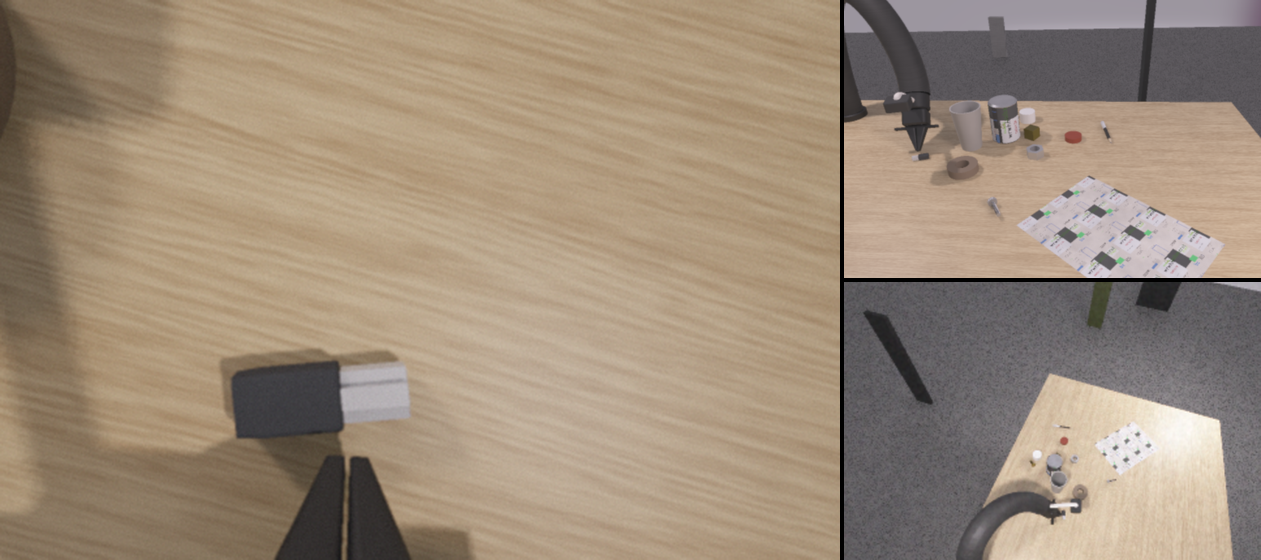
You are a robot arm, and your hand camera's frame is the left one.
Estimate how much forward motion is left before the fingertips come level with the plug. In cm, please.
1.2 centimeters

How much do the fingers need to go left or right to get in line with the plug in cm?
Left 0.7 centimeters

